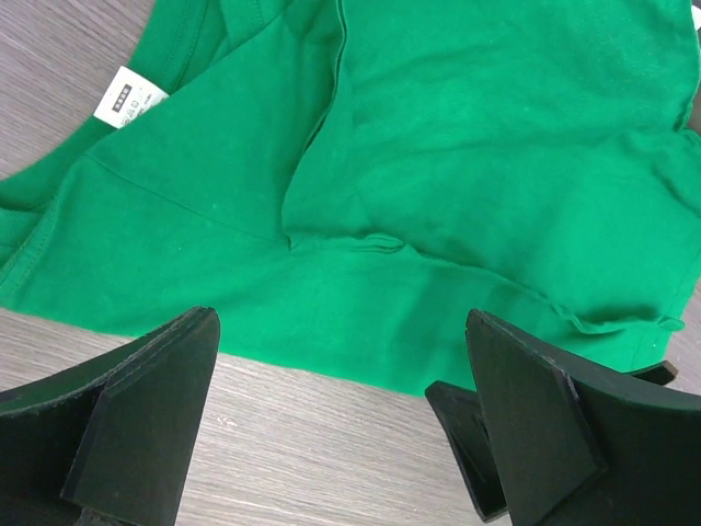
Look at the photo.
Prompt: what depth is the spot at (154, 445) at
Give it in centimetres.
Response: 10 cm

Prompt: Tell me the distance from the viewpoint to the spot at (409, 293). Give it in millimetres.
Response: 317 mm

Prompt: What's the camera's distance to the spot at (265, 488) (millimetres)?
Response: 318 mm

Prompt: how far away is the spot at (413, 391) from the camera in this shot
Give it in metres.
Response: 0.35 m

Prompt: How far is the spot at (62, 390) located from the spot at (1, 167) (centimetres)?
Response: 20 cm

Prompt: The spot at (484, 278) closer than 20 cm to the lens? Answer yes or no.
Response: No

